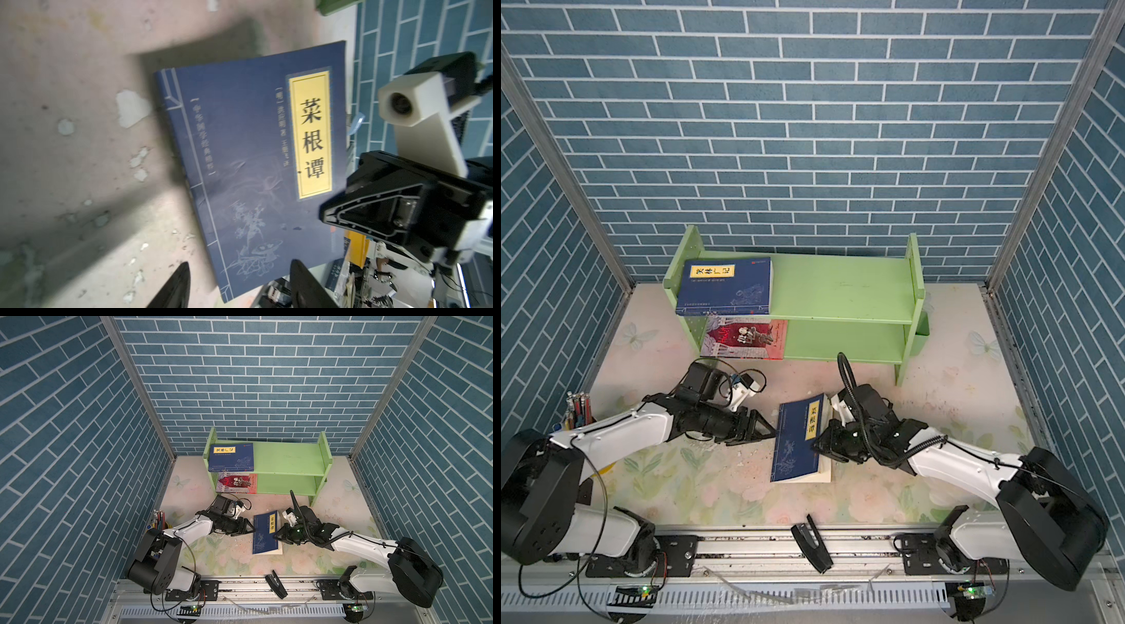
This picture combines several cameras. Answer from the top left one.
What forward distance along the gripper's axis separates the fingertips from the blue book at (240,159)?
50 millimeters more.
